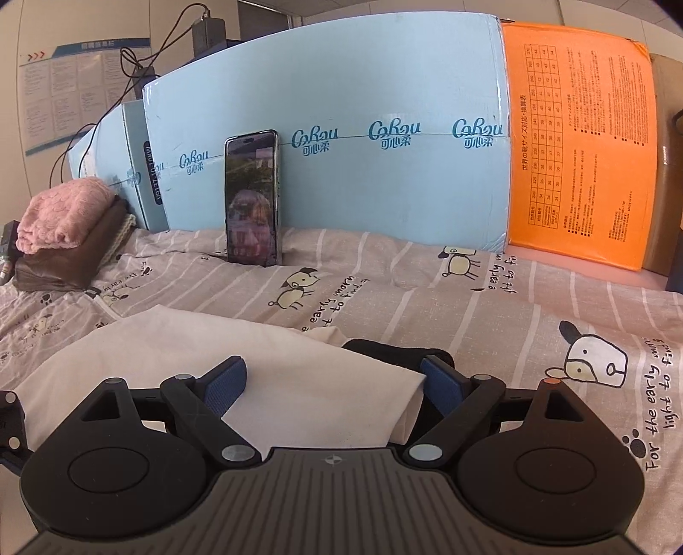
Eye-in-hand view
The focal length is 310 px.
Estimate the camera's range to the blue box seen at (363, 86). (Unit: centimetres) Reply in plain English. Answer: Roughly 28.0 cm.
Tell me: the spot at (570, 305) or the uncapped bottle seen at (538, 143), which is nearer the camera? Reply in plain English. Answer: This photo doesn't show any uncapped bottle.
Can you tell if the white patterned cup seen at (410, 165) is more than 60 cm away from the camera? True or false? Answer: I can't spot any white patterned cup.
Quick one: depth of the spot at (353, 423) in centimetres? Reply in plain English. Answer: Somewhere near 12.5 cm.
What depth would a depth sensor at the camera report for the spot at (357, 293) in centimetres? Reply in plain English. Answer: The depth is 24.8 cm.
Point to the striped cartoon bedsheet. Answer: (427, 278)
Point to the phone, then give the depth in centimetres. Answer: (253, 199), 34.1 cm
